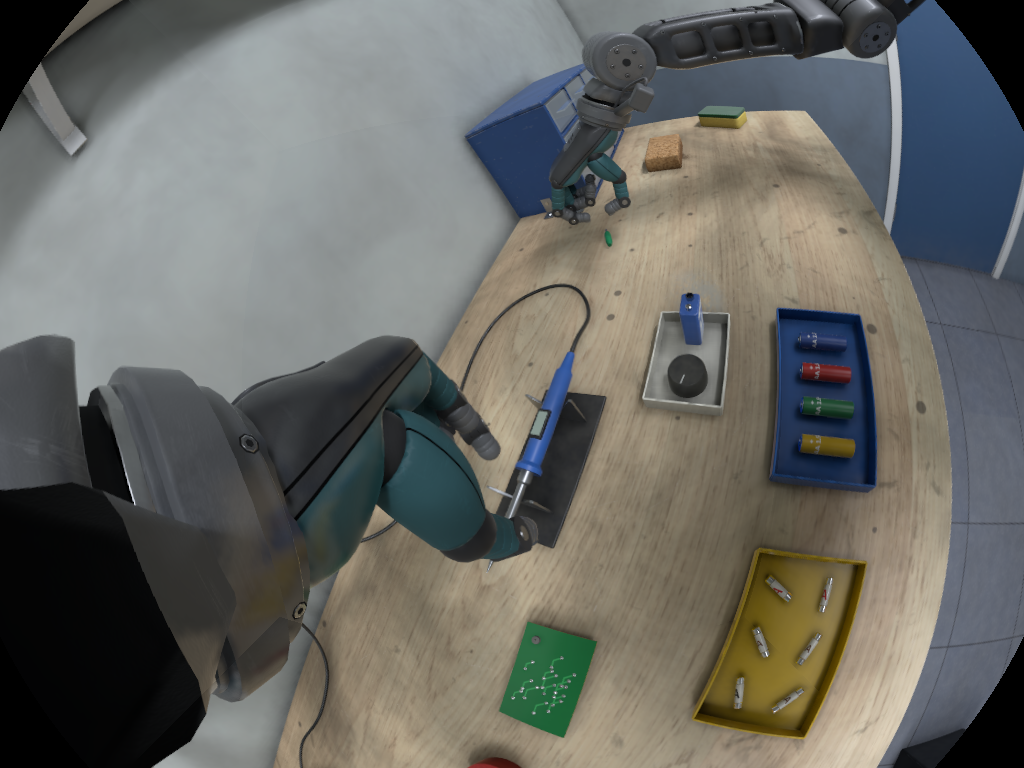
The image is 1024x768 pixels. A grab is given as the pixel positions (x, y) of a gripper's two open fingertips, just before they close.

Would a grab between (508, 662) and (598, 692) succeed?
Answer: Yes

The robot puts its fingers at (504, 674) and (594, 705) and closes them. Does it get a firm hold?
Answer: Yes

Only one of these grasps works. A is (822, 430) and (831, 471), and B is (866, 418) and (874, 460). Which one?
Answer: A

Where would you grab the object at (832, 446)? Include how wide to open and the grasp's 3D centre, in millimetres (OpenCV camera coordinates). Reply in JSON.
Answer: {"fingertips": [[822, 470], [825, 429]], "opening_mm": 34, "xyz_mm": [241, 51, 185]}

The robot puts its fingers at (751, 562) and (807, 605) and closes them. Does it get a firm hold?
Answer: No

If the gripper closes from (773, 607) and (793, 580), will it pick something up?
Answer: Yes

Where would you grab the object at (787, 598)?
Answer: [[764, 601], [790, 574]]

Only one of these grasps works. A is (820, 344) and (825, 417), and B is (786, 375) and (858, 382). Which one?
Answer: B

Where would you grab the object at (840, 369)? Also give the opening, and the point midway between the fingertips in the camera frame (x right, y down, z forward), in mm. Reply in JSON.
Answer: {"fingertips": [[822, 361], [824, 395]], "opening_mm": 34, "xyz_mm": [266, -5, 208]}

